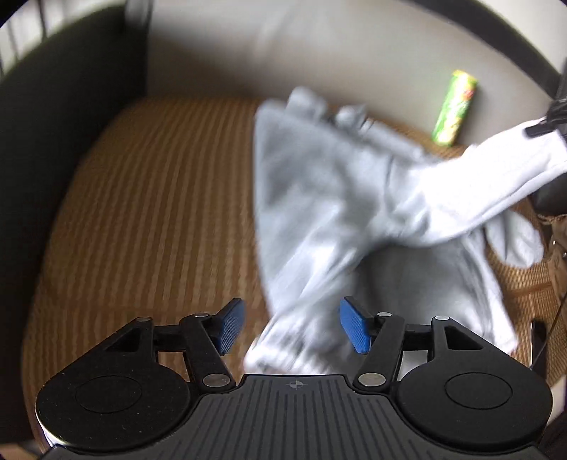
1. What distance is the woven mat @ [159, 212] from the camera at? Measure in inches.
Around 11.5in.
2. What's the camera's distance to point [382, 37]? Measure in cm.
Its depth is about 44.4cm.
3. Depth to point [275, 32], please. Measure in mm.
About 443mm.
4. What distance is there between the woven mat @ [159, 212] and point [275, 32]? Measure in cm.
Looks like 47.0cm.
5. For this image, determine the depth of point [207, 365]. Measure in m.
Approximately 0.067m.
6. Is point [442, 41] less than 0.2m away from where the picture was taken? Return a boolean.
False
